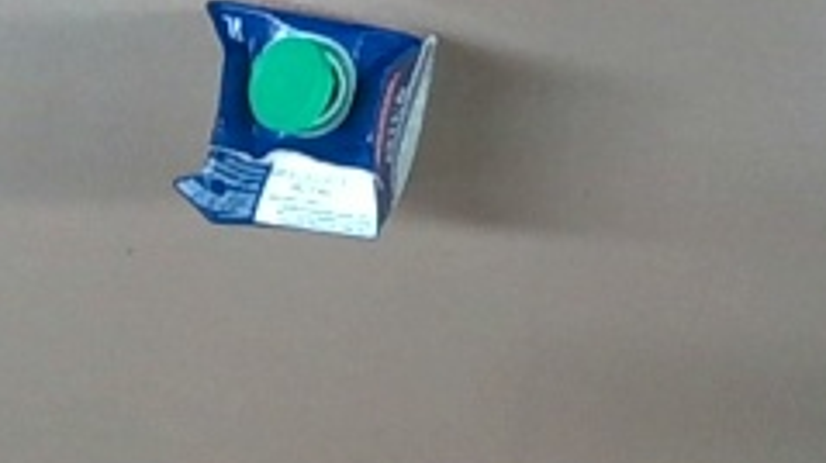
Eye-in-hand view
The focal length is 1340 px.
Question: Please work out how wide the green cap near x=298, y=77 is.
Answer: 33 millimeters

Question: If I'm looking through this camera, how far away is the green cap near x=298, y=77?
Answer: 419 millimeters

